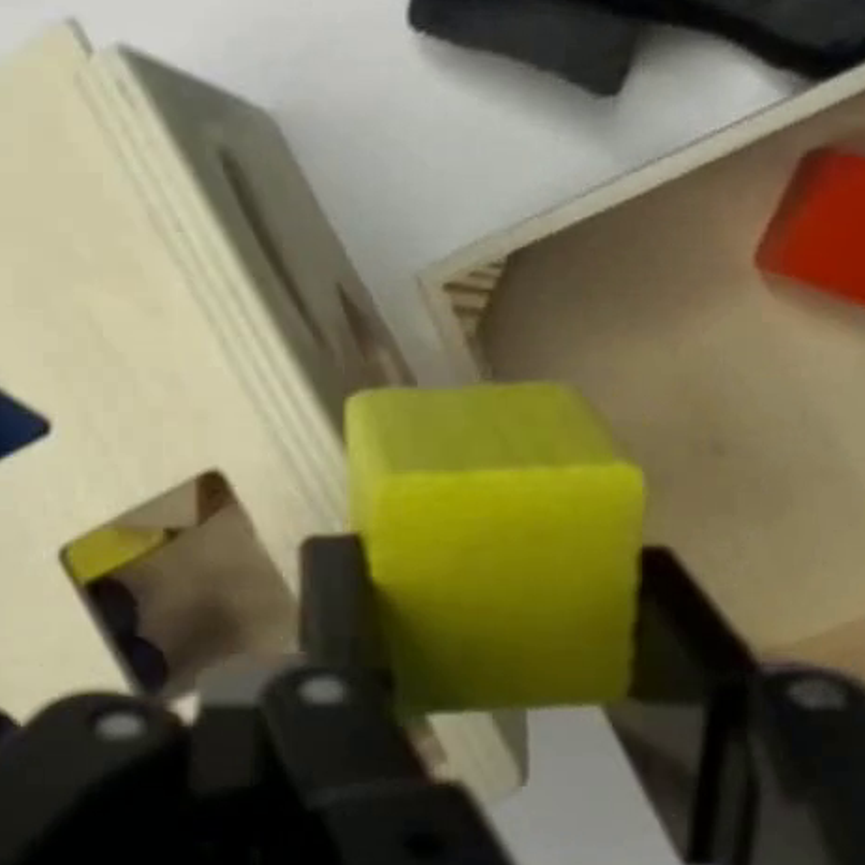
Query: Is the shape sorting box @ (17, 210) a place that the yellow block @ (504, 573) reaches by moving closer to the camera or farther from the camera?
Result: farther
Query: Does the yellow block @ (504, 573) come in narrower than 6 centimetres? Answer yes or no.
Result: yes
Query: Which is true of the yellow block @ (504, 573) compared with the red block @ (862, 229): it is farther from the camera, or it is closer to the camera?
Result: closer
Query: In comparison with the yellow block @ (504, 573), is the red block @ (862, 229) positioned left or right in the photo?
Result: right
